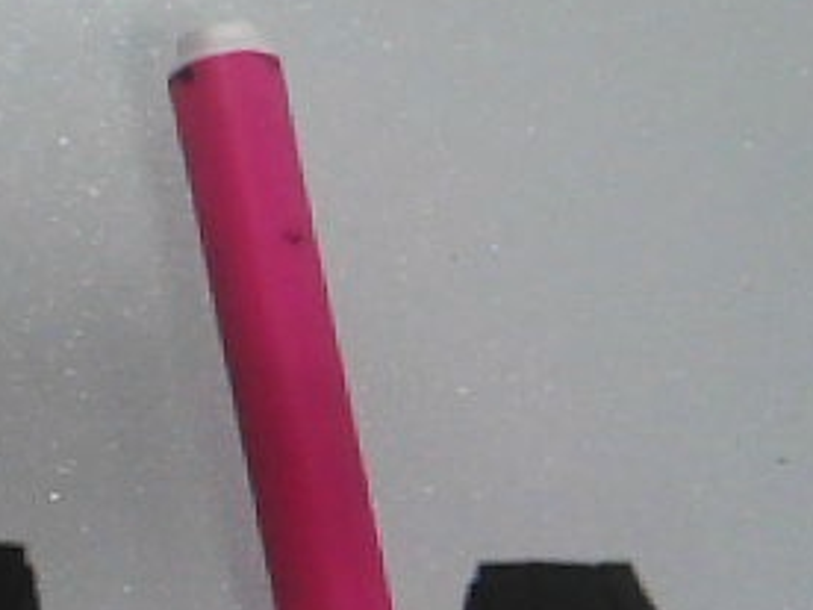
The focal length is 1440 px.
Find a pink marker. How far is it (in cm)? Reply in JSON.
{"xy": [228, 83], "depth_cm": 19.0}
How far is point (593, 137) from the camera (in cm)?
20.5
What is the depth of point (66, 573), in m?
0.197
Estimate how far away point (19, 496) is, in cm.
19.8
